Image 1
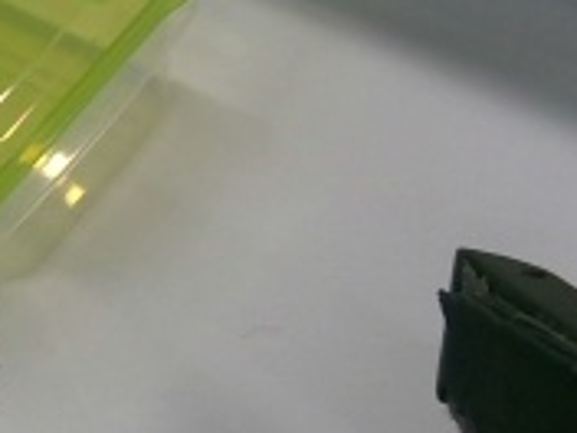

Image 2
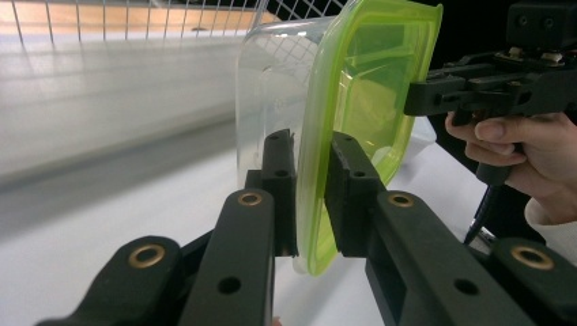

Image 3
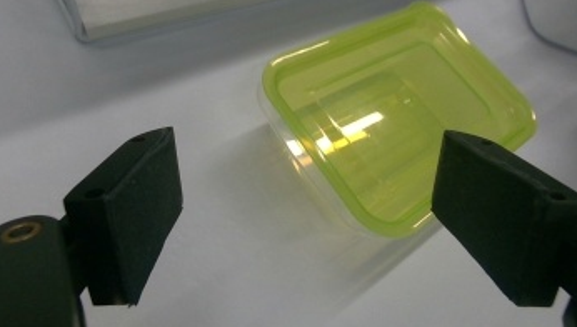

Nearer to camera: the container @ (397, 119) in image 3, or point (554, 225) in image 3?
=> point (554, 225) in image 3
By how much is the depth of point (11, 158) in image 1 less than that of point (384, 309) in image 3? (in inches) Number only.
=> 1.3
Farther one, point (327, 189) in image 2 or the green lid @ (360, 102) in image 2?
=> green lid @ (360, 102) in image 2
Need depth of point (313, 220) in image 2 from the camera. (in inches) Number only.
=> 4.1
